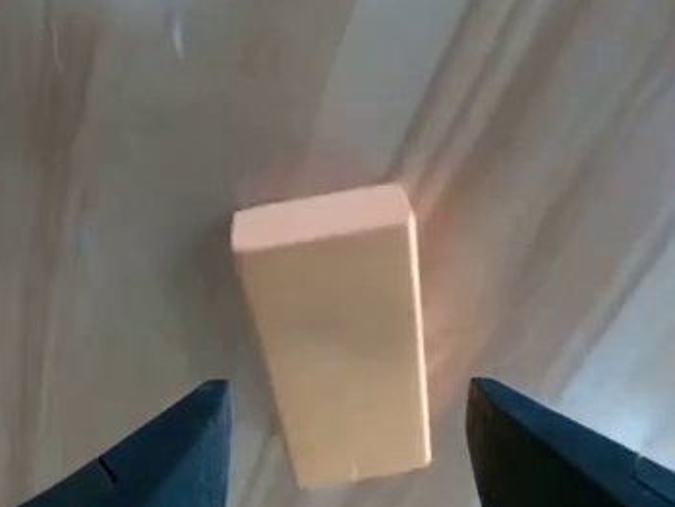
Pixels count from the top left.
the plain light wood block at (333, 335) gripper-relative location (cm; use signs: + is left and down and forward):
(+0.4, -0.9, +0.9)
